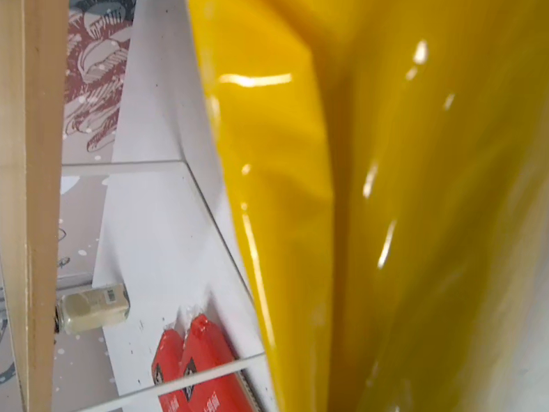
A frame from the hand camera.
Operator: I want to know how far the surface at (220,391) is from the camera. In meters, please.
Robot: Approximately 0.390 m.
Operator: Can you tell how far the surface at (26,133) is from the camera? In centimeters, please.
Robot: Approximately 15.4 cm.
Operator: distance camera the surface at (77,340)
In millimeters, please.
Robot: Approximately 921 mm.
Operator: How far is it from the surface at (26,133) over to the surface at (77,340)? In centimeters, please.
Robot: Approximately 85.9 cm.
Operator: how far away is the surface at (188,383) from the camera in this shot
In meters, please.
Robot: Approximately 0.323 m.
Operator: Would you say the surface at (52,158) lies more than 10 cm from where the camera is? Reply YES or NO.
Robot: YES.
